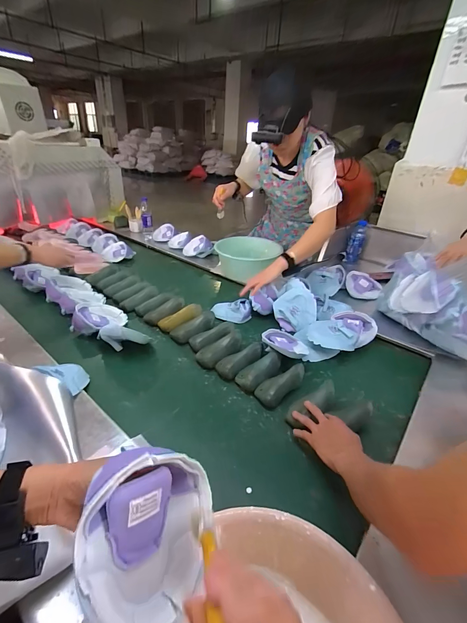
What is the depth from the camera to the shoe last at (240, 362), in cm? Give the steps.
Opposite edges: (219, 376), (261, 343)
Real span parallel to the image plane: about 15.4 cm
Apparent span = sqrt((261 - 219)^2 + (376 - 343)^2) = 53 px
Focal length: about 290 px
Distance from the camera = focal length * real span / apparent span = 290 * 15.4 / 53 = 84.3 cm
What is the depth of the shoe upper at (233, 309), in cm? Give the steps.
Opposite edges: (214, 315), (251, 307)
Real span parallel to the image plane: about 14.0 cm
Apparent span = sqrt((251 - 214)^2 + (315 - 307)^2) = 38 px
Distance from the camera = focal length * real span / apparent span = 290 * 14.0 / 38 = 106.8 cm
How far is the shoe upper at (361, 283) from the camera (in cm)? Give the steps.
Opposite edges: (345, 285), (381, 286)
Real span parallel to the image plane: about 15.5 cm
Apparent span = sqrt((381 - 345)^2 + (286 - 285)^2) = 36 px
Distance from the camera = focal length * real span / apparent span = 290 * 15.5 / 36 = 124.9 cm
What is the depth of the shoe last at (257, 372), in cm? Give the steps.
Opposite edges: (239, 387), (280, 355)
Real span parallel to the image plane: about 14.6 cm
Apparent span = sqrt((280 - 239)^2 + (387 - 355)^2) = 52 px
Distance from the camera = focal length * real span / apparent span = 290 * 14.6 / 52 = 81.4 cm
